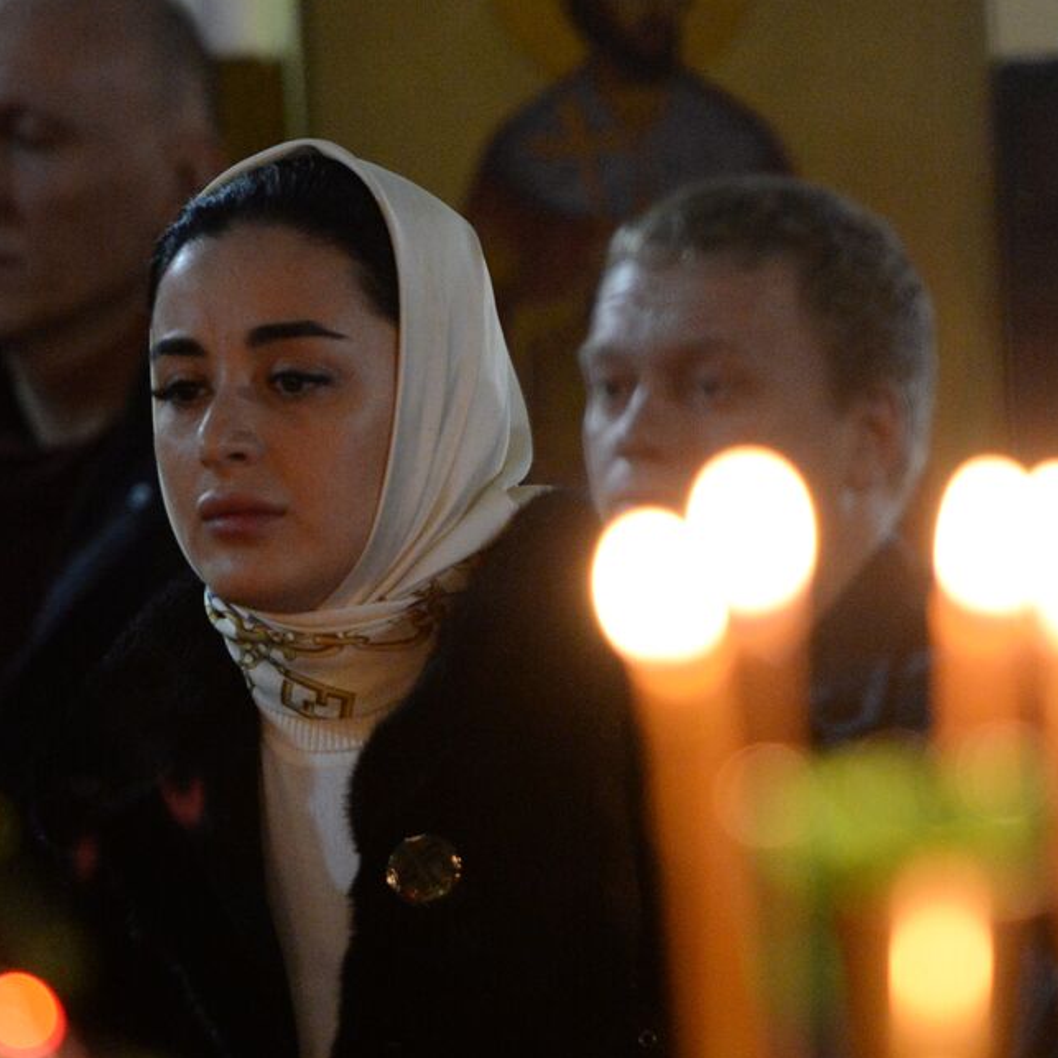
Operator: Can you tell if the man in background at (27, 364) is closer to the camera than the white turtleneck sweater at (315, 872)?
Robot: Nope
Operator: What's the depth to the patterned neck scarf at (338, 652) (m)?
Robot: 1.78 metres.
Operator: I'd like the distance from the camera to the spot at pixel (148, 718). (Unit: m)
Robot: Depth: 1.84 metres.
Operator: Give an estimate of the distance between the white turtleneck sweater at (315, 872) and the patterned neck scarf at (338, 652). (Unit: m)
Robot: I get 0.11 metres.
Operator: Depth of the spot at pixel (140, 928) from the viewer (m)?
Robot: The camera is 1.83 metres from the spot at pixel (140, 928).
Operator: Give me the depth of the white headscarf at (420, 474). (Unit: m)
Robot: Roughly 1.73 metres.
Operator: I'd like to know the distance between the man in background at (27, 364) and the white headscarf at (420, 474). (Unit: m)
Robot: Approximately 0.61 metres.
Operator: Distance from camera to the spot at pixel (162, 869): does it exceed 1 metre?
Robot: Yep
